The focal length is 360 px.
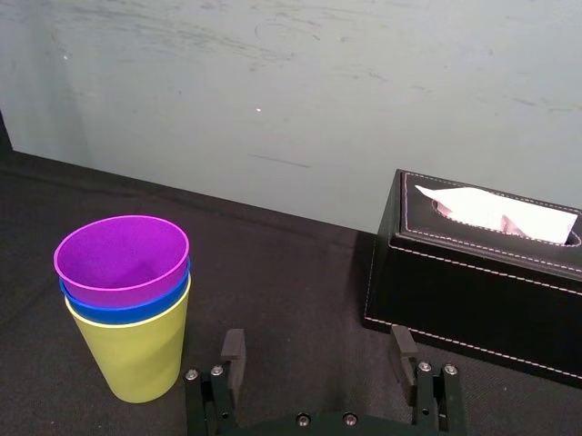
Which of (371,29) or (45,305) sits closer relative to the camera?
(45,305)

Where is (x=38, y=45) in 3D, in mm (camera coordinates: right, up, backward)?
(-502, 350, -696)

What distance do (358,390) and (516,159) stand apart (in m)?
0.510

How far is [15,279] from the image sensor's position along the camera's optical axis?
0.295 meters

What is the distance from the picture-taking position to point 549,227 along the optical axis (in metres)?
0.268

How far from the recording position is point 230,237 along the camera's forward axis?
0.381 meters

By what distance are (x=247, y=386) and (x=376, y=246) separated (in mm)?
184

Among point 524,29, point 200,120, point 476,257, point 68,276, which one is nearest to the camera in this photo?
point 68,276

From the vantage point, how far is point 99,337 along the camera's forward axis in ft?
0.583

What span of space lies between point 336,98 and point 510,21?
0.264m

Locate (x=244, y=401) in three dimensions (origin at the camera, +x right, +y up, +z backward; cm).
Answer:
(-3.3, -11.7, -23.3)

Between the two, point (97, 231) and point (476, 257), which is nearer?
point (97, 231)

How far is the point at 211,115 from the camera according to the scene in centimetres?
67.8

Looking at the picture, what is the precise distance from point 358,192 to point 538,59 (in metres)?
0.335

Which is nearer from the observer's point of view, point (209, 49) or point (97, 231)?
point (97, 231)

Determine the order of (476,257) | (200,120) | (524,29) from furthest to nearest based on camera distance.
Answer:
(200,120) → (524,29) → (476,257)

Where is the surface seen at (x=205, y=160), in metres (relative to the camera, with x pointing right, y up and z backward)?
(-0.180, 0.130, -0.730)

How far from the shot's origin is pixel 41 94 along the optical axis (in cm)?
75.1

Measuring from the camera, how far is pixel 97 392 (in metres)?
0.225

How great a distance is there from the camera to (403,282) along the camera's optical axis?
26.6cm

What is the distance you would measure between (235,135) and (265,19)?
20.7 centimetres

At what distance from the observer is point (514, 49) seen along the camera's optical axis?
508 mm

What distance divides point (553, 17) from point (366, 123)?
0.284 m
